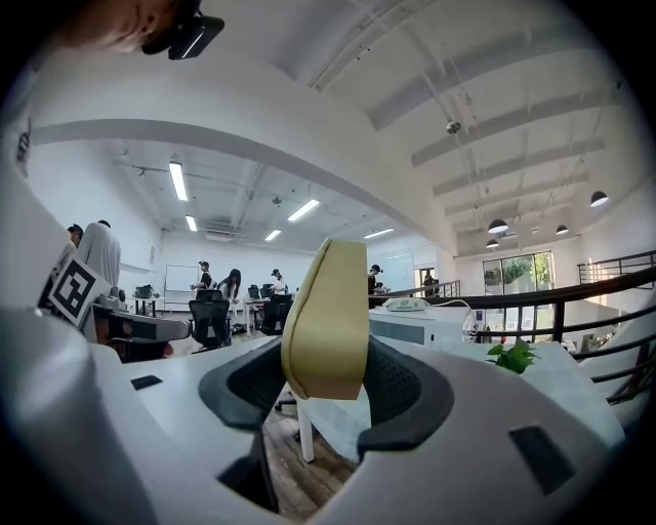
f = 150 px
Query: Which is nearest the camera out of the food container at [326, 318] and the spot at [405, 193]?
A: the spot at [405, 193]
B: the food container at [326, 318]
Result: B
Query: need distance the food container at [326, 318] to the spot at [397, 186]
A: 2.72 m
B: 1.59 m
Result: A
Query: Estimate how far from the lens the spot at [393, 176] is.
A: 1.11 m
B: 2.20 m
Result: B
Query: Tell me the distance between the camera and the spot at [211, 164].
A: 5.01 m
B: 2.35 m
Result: B
